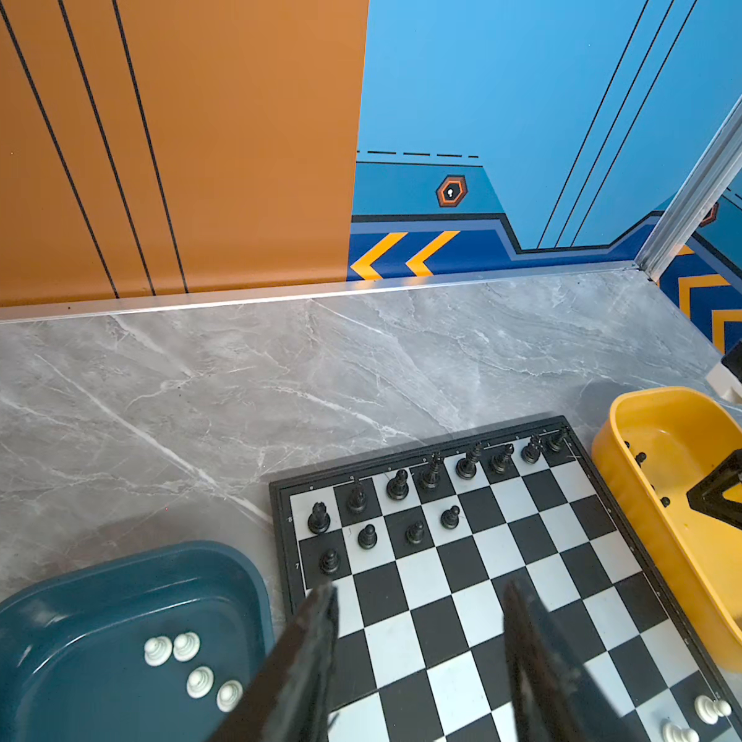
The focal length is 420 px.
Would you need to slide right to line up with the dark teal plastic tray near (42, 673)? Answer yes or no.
no
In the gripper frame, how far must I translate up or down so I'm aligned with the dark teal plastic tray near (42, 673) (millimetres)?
194 mm down
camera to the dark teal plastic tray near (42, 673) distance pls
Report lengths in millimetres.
262 mm
